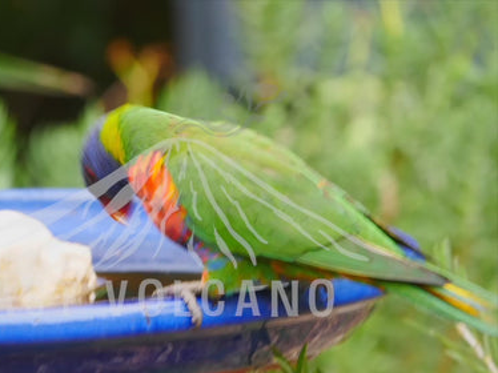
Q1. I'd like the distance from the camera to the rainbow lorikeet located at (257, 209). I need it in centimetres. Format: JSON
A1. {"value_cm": 79.1}

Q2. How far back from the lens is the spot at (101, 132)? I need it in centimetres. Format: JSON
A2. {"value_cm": 83.1}

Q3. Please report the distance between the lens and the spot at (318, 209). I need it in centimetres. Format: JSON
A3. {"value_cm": 80.4}

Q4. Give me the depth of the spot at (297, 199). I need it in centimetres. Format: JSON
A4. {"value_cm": 80.1}

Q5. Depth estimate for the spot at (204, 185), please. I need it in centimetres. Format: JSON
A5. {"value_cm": 78.6}

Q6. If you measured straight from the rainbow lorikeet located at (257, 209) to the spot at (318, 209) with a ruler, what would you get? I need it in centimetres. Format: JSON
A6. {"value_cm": 3.6}

